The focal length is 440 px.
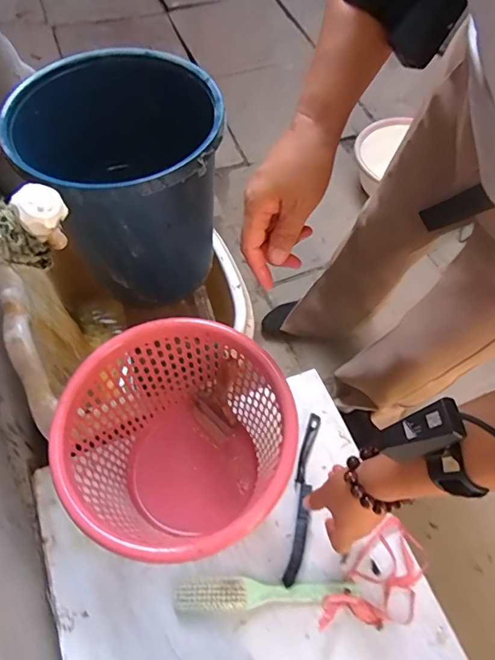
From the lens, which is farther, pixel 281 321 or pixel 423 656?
pixel 281 321

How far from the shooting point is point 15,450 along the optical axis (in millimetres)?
617

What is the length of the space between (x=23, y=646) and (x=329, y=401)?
1.591ft

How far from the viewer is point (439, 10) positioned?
13.31 inches

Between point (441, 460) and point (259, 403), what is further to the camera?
point (259, 403)

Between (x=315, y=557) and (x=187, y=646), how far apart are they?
187 millimetres

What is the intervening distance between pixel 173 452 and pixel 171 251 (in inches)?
11.33

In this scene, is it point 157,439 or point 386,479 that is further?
point 157,439

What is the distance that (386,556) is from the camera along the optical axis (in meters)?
0.589

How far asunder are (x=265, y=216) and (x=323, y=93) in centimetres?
11.0

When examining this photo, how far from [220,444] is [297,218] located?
377mm

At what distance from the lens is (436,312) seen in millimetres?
634

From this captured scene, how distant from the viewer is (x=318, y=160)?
38.6cm

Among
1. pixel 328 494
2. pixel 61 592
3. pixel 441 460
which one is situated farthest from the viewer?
pixel 61 592

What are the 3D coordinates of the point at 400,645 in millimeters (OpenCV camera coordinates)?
(189, 388, 548)

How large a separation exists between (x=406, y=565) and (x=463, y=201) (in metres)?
0.468

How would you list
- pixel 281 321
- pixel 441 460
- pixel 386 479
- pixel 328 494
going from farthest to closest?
pixel 281 321 → pixel 328 494 → pixel 386 479 → pixel 441 460

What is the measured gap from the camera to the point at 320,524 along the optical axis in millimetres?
596

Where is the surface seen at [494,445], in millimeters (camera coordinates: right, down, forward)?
(180, 84, 325)

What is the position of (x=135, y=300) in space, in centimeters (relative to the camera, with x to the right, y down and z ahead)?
(-16.6, -4.4, 66.3)

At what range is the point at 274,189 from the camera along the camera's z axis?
0.390 m

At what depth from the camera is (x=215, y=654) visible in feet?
1.723

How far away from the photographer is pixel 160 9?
207.2 centimetres
